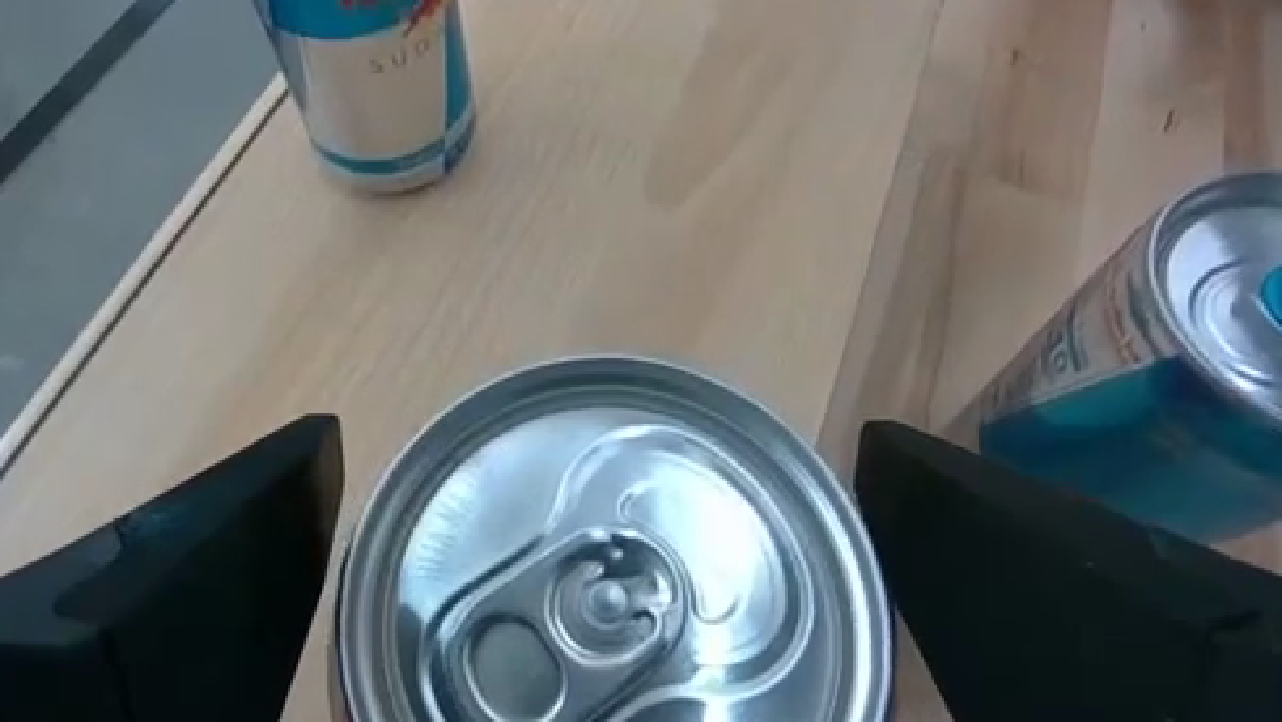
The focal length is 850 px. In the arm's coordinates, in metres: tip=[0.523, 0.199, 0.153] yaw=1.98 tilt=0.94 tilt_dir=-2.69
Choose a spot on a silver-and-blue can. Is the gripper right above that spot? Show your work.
Silver-and-blue can: at (1165, 404)
Spot straight below the gripper: (603, 453)
Error right in the picture ≈ 0.094 m
Error up in the picture ≈ 0.018 m
Picture right, in the arm's axes = (cos(yaw), sin(yaw)) = (cos(1.98), sin(1.98)) = (-0.398, 0.917)
Picture up, in the arm's axes = (-sin(yaw), cos(yaw)) = (-0.917, -0.398)
Move = error right × picture right + error up × picture up = 0.094 × (-0.398, 0.917) + 0.018 × (-0.917, -0.398) = (-0.054, 0.079) m
Target = tip + move = (0.523, 0.199) + (-0.054, 0.079) = (0.469, 0.278) m
Length of the move = √((-0.054)² + 0.079²) = 0.096 m
Lined up (within 0.02 m)? 0.096 ≥ 0.02, so no
